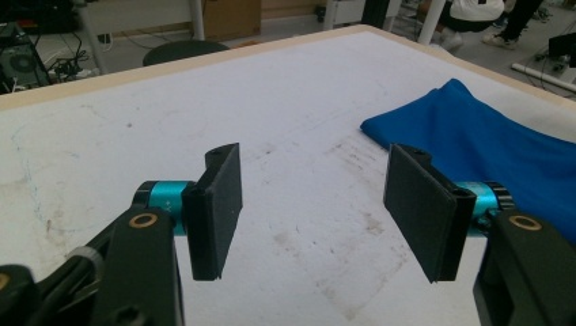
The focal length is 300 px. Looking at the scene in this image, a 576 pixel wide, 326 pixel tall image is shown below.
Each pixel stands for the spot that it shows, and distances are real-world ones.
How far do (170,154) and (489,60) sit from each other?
291.5 cm

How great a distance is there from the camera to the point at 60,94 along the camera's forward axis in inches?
13.48

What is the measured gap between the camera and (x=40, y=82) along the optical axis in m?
1.320

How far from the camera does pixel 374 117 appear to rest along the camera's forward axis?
0.342 metres

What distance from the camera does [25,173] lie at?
0.247 meters

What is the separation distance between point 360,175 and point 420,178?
198mm

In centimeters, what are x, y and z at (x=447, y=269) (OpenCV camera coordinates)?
(4.2, 2.8, 7.7)

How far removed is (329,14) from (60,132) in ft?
6.759

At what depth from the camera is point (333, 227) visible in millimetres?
233

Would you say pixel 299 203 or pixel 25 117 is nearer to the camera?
pixel 299 203

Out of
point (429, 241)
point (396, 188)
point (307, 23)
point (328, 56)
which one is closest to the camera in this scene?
point (429, 241)

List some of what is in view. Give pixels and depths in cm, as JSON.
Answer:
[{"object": "blue cloth", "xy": [501, 148], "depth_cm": 33.0}]

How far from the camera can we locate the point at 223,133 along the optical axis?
0.311 m

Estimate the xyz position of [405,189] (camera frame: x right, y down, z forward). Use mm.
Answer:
(38, 9, 95)

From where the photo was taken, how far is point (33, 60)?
127.2cm

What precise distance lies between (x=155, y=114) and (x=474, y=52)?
116.83 inches

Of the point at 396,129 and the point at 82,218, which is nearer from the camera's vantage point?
the point at 82,218

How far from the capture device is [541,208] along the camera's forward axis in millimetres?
264
